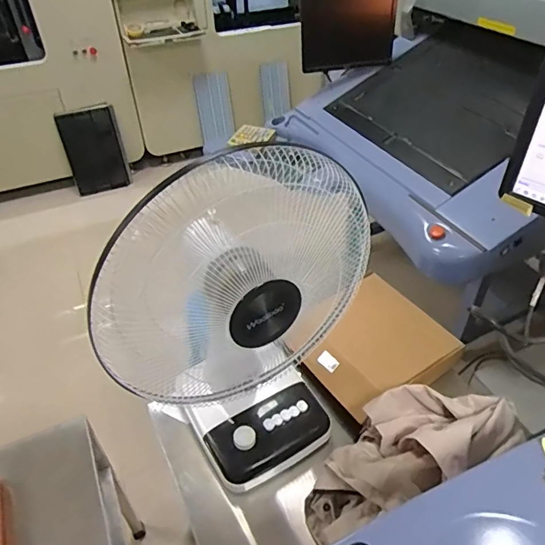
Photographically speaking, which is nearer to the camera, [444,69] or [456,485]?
[456,485]

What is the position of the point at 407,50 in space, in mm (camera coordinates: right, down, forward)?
(560, -922, 1887)

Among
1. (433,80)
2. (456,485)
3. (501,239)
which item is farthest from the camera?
(433,80)

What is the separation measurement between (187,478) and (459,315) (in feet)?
4.072

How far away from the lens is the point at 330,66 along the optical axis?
1.902 meters

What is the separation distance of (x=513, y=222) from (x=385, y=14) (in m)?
1.048

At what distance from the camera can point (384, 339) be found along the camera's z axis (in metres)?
1.086

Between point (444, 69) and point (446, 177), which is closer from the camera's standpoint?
point (446, 177)

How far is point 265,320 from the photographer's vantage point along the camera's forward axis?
0.712 meters

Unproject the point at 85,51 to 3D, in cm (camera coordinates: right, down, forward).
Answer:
(-101.5, -119.6, 246.6)

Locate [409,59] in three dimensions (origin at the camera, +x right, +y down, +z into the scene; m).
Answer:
(0.564, -0.879, 1.876)

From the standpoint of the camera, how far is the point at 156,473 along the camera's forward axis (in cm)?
154.4

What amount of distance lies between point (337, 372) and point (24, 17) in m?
2.474

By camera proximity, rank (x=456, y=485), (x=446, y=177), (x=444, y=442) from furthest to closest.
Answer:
1. (x=446, y=177)
2. (x=444, y=442)
3. (x=456, y=485)

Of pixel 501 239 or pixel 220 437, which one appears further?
pixel 501 239

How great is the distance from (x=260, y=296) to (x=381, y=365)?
0.502m

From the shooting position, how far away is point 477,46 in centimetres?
172.9

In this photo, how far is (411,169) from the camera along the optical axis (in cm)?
152.7

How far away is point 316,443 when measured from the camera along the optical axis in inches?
37.90

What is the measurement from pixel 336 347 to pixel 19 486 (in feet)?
2.399

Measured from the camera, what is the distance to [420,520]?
0.605 meters

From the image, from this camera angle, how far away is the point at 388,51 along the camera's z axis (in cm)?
187.7

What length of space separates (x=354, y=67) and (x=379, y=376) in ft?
4.622
